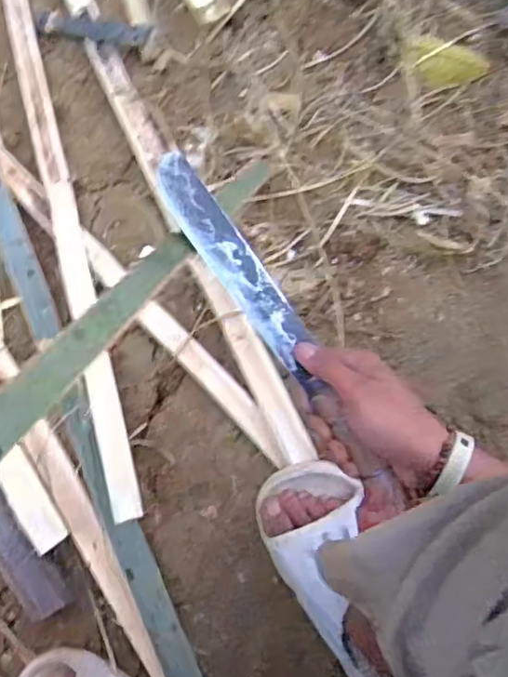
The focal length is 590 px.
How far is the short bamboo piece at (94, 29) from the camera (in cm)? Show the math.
Edge pixels: (36, 20), (151, 39)
Physical span ≈ 15.9 cm
Apparent span = √((151 - 36)² + (39 - 20)²) = 117 px
Depth = focal length · physical span / apparent span = 590 · 15.9 / 117 = 80.2 cm
